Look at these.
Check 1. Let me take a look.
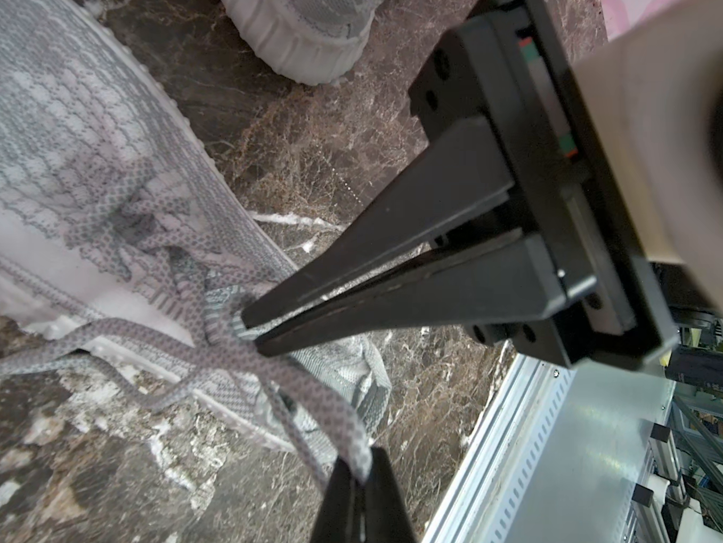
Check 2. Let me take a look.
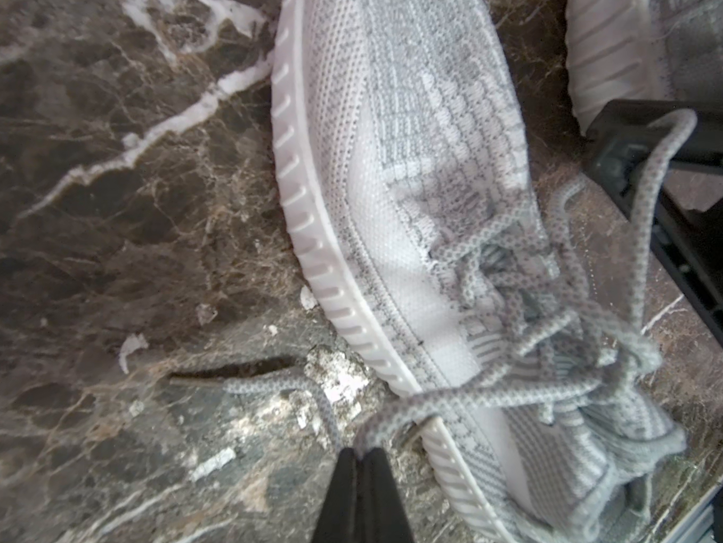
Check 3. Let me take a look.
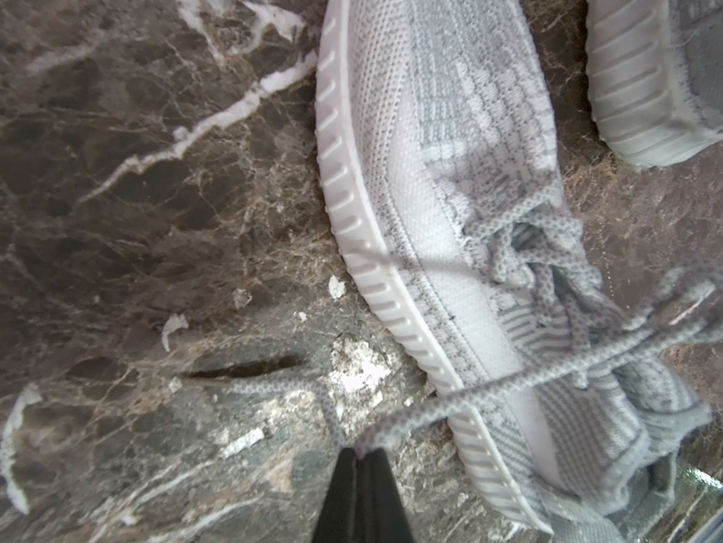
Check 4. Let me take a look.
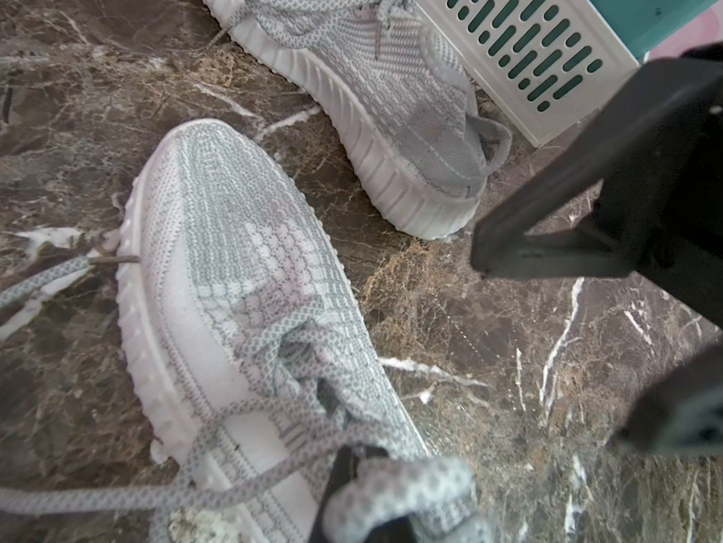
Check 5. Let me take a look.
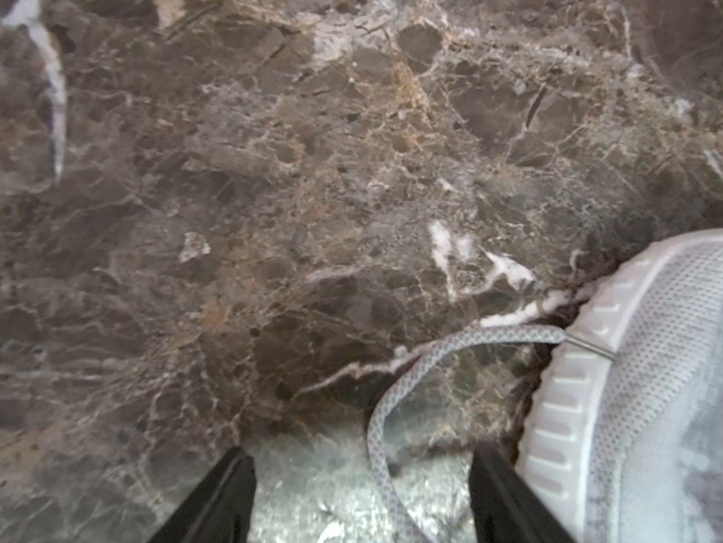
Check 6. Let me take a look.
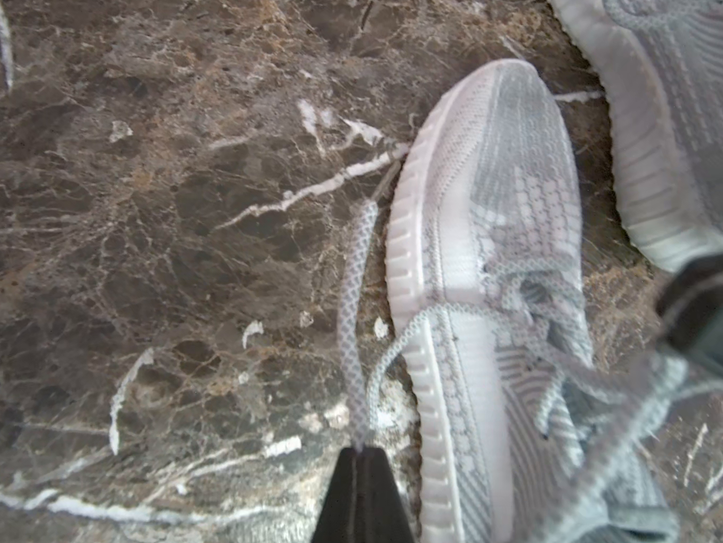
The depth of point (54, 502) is 14 cm.
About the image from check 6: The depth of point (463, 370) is 15 cm.
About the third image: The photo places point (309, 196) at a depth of 14 cm.
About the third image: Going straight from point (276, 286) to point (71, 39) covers 9 cm.
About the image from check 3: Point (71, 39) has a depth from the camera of 10 cm.
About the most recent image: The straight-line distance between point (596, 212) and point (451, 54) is 12 cm.
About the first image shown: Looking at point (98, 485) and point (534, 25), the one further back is point (98, 485).
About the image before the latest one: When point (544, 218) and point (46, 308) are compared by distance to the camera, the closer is point (46, 308).
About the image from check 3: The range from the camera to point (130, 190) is 11 cm.
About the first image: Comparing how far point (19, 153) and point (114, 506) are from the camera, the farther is point (114, 506).
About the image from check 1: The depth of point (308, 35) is 17 cm.
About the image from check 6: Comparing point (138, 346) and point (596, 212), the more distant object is point (596, 212).
